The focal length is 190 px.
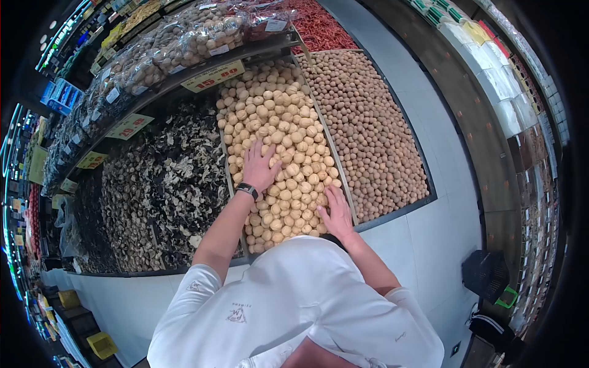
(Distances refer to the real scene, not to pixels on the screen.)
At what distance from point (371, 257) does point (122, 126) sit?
1.02 metres

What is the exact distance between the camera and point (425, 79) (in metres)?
1.48

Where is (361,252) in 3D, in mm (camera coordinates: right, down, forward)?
(209, 178, 475)

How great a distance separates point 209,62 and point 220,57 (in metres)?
0.04

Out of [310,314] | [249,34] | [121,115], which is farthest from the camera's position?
[121,115]

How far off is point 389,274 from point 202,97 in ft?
3.21

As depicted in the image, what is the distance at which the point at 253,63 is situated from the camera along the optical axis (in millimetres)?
686

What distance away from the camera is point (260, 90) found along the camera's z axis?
1.937 ft

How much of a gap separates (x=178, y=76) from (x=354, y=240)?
75.5 cm

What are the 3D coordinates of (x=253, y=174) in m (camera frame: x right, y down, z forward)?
(-0.100, -0.042, 0.556)

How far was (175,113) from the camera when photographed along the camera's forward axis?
65.7 cm

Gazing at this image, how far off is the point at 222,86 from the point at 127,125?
45.0cm

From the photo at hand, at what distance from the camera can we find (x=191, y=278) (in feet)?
0.95

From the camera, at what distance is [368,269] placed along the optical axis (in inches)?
17.40

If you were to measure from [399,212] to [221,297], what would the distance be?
26.10 inches

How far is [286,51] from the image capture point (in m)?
0.67

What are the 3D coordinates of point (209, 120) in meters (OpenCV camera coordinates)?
(-0.318, -0.283, 0.697)

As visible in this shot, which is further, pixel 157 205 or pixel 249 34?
pixel 157 205

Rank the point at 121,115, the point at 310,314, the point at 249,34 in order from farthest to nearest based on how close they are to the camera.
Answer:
the point at 121,115 > the point at 249,34 > the point at 310,314

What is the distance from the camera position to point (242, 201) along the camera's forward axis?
19.43 inches

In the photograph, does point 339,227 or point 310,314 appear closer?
point 310,314

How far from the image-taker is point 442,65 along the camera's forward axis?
1.23 m
